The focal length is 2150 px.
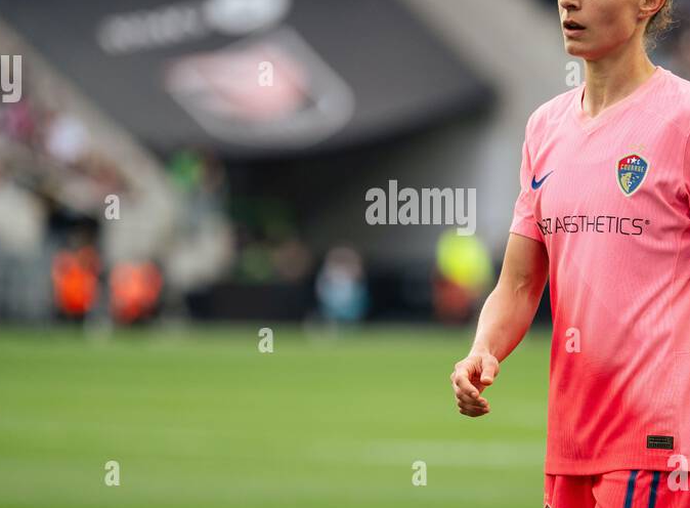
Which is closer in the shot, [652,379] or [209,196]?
[652,379]

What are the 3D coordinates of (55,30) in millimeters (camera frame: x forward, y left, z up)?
(41664, 5574, 4315)

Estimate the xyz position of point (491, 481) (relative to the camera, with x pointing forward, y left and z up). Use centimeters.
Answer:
(1619, -111, -172)

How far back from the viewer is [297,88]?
4147 centimetres

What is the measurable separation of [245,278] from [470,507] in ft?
83.0

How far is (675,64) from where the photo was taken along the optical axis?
3925 centimetres

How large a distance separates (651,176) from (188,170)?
114 ft

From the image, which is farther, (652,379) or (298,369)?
(298,369)

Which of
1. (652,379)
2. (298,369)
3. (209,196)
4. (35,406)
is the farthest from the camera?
(209,196)

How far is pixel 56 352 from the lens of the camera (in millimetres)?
30301

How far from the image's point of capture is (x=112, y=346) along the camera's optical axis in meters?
32.5

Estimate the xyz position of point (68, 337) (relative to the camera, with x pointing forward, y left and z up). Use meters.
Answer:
(34.39, 4.41, -1.33)

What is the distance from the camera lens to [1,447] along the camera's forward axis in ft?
58.2

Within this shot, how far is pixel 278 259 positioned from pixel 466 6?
744 cm

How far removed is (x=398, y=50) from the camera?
42.5m

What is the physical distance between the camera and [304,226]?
147ft

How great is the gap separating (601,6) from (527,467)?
11.7 m

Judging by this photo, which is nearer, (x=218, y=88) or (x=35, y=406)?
(x=35, y=406)

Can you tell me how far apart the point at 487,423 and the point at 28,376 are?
6.80 m

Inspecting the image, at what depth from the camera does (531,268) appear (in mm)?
6118

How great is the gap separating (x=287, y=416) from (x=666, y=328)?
1551cm

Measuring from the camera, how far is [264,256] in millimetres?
41080

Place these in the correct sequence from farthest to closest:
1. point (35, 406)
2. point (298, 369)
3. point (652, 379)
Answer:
point (298, 369) → point (35, 406) → point (652, 379)
